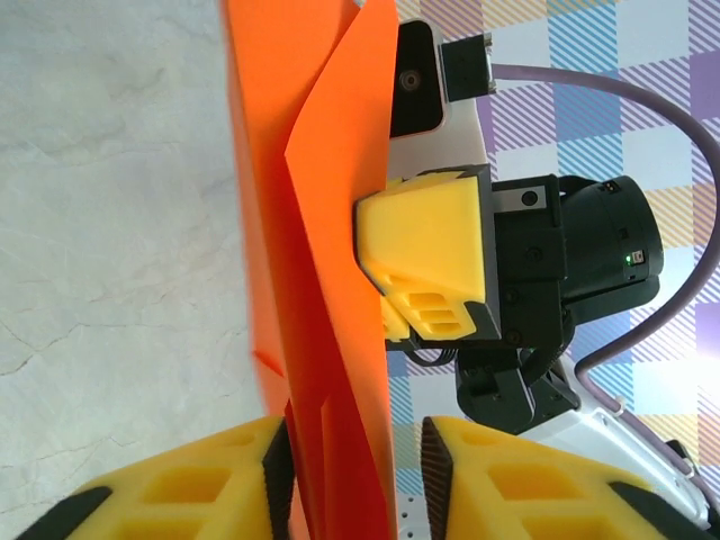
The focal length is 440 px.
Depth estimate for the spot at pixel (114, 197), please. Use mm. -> 350 millimeters.
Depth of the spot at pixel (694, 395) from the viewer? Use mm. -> 645 millimeters.
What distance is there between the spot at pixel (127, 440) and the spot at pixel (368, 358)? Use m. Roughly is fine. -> 0.32 meters.
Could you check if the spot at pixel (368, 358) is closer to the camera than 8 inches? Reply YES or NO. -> YES.
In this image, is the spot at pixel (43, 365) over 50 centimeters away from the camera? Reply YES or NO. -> NO.
